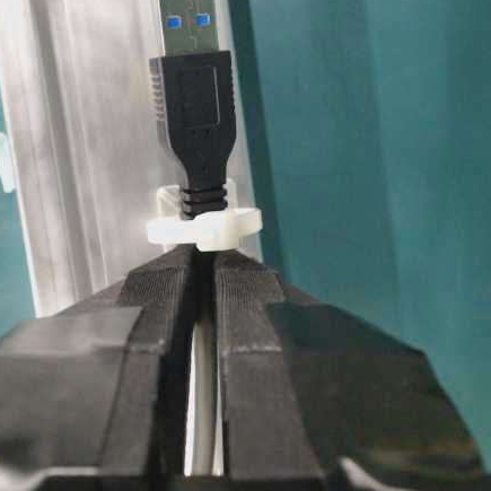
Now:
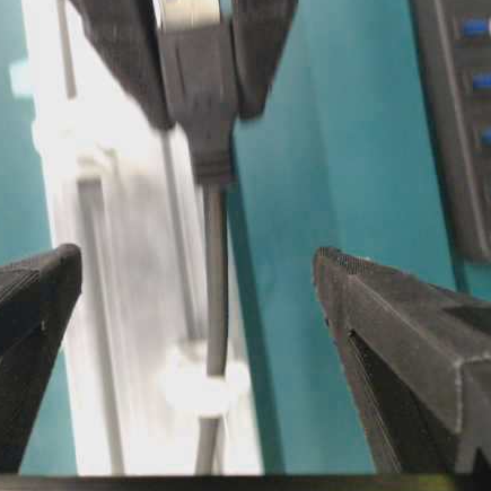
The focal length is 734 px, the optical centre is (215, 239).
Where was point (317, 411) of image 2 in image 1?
[336, 268]
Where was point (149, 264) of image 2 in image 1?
[125, 78]
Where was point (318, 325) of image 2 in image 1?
[340, 163]
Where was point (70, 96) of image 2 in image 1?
out of view
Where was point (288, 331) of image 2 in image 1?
[302, 170]
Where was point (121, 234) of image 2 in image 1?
[87, 36]
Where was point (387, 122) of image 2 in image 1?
out of view
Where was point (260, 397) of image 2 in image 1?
[266, 251]
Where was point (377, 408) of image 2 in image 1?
on the gripper
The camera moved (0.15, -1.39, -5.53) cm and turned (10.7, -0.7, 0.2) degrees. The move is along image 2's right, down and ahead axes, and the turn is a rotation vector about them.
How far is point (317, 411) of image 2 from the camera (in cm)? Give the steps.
Match in image 1: (336, 268)
Lens distortion: small
Corrected for the turn = (336, 268) rotated by (-10.7, 0.7, -0.2) degrees = (349, 408)
Shift in x = 349 - 317 = 32 px
Pixels from centre = 349 - 215 = 134 px
Depth = (focal length * move right - pixels from centre * move ahead) / shift = (734 * 0.15 - 134 * (-5.53)) / 32 = (110.1 - (-741.02)) / 32 = 851.12 / 32 = 26.6 cm
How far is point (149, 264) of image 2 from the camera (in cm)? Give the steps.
Match in image 1: (125, 78)
Lens distortion: small
Corrected for the turn = (125, 78) rotated by (-10.7, 0.7, -0.2) degrees = (136, 218)
Shift in y = 218 - 264 = -46 px
Pixels from centre = 218 - 239 = -21 px
Depth = (focal length * move down - pixels from centre * move ahead) / shift = (734 * (-1.39) - (-21) * (-5.53)) / (-46) = (-1020.26 - 116.13) / (-46) = -1136.39 / (-46) = 24.7 cm
